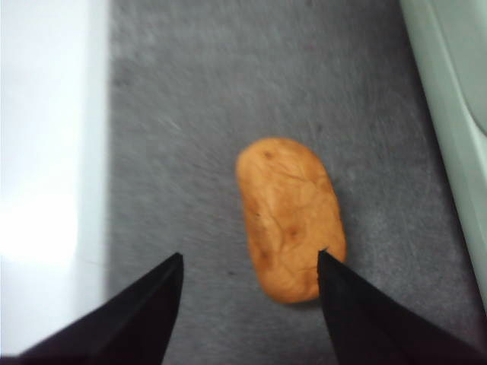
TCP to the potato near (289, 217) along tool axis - 4.8 cm.
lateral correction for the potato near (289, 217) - Right.
